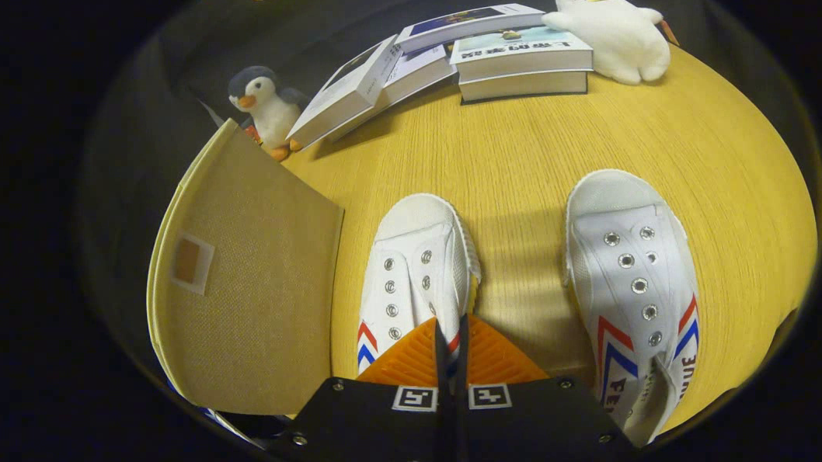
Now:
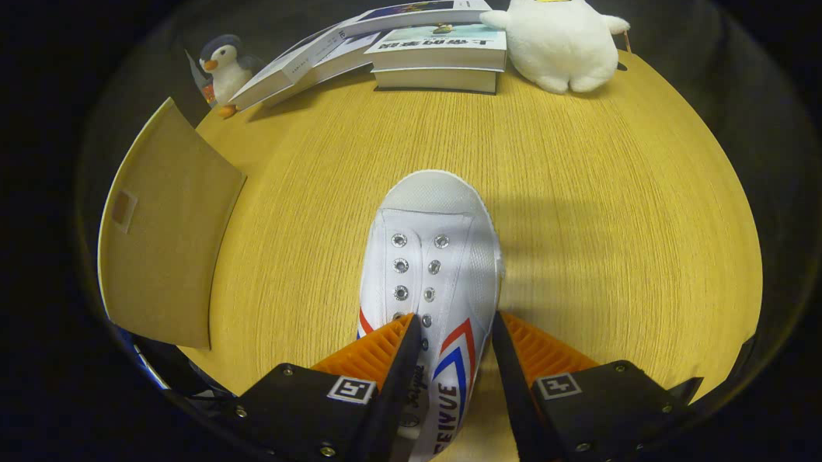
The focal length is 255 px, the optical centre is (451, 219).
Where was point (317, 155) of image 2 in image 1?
[433, 177]
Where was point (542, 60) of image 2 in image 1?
[615, 55]
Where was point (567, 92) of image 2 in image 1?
[641, 82]
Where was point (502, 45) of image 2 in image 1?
[583, 45]
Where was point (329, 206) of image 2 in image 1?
[478, 227]
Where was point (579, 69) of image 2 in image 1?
[647, 60]
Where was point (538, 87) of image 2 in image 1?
[616, 81]
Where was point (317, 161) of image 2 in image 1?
[437, 183]
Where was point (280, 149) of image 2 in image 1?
[377, 178]
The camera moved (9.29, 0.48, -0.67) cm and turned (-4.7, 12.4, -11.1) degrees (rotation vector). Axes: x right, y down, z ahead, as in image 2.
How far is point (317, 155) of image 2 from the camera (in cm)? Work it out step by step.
Same point in image 1: (433, 177)
Lens distortion: too large to triangulate
Depth by eye ≈ 25.8 cm
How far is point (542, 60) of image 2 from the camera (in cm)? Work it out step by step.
Same point in image 1: (615, 55)
Lens distortion: too large to triangulate
Depth by eye ≈ 23.4 cm
